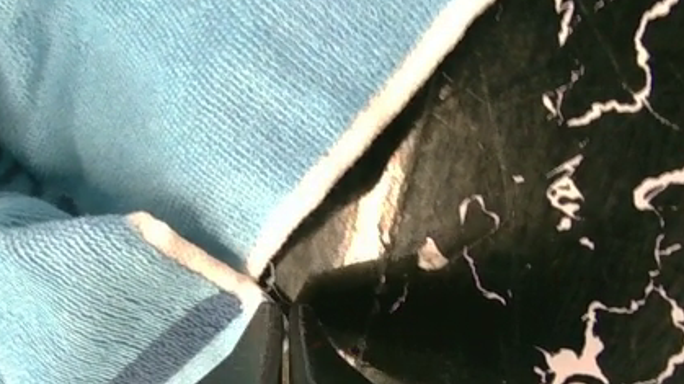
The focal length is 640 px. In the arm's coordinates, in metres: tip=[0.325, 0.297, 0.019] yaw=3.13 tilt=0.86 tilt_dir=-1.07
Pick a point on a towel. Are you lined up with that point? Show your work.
Towel: at (137, 49)
Where the gripper would land if it went straight down: (291, 317)
Gap right in the picture ≈ -0.036 m
Gap up in the picture ≈ 0.064 m
Picture right, in the arm's axes = (cos(yaw), sin(yaw)) = (cos(3.13), sin(3.13)) = (-1.000, 0.012)
Picture up, in the arm's axes = (-sin(yaw), cos(yaw)) = (-0.012, -1.000)
Move = gap right * picture right + gap up * picture up = -0.036 * (-1.000, 0.012) + 0.064 * (-0.012, -1.000) = (0.035, -0.064) m
Target = tip + move = (0.325, 0.297) + (0.035, -0.064) = (0.360, 0.233) m
Length of the move = sqrt(0.035^2 + (-0.064)^2) = 0.073 m
Lined up (within 0.02 m)? 0.073 >= 0.02, so no
